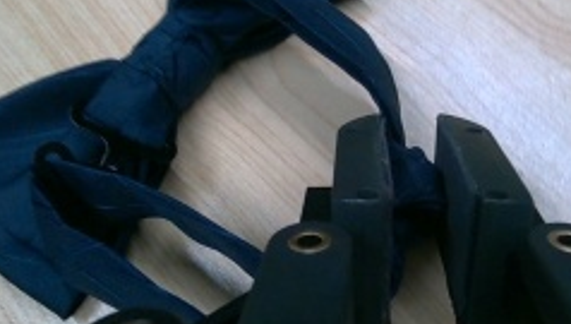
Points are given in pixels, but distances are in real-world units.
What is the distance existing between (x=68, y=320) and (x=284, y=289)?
2.84 inches

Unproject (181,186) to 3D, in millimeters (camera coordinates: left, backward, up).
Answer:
(24, -130, -6)

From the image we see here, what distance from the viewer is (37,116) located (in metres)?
0.122

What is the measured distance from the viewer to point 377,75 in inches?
3.82

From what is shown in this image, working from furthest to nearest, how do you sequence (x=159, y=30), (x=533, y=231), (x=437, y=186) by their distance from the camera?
(x=159, y=30) → (x=437, y=186) → (x=533, y=231)

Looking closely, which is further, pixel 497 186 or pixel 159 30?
pixel 159 30

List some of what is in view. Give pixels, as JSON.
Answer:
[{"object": "dark blue bow tie", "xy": [159, 70]}]

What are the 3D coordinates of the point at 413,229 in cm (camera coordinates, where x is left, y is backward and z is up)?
(-2.3, -9.3, -1.2)

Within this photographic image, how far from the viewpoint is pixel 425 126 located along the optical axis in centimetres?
11.8

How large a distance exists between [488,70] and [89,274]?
9.5 centimetres

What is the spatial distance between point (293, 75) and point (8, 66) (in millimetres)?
84

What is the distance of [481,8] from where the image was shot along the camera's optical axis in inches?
4.97

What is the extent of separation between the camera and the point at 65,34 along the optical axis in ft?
0.519

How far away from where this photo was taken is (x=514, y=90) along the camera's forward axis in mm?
116

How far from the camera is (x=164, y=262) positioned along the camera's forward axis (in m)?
0.115

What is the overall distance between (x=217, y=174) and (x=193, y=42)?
1.29 inches

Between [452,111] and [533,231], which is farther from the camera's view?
[452,111]

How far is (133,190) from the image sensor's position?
99mm
